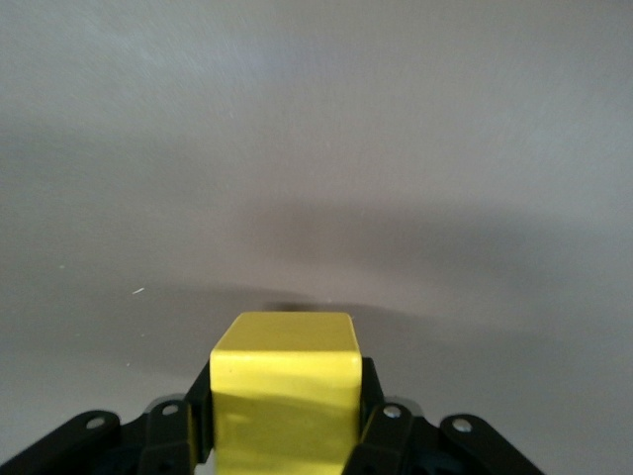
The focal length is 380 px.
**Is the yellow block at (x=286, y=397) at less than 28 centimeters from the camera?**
yes

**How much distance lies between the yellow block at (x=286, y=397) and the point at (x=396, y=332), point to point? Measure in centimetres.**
8.6

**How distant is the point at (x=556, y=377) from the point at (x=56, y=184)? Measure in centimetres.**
27.5

